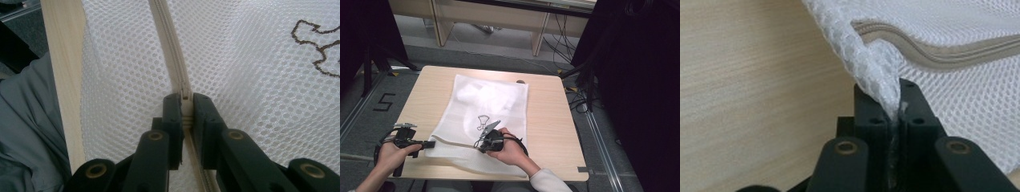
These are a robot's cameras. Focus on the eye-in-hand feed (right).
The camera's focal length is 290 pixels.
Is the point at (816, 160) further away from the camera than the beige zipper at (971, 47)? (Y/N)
N.
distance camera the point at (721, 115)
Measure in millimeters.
Approximately 130 millimeters.
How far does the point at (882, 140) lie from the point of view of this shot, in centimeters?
Approximately 7.9 centimeters.
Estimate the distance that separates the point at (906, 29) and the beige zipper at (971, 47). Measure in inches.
Approximately 1.8 inches.
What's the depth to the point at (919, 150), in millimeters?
Approximately 79 millimeters.
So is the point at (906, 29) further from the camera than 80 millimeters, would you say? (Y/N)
Y.
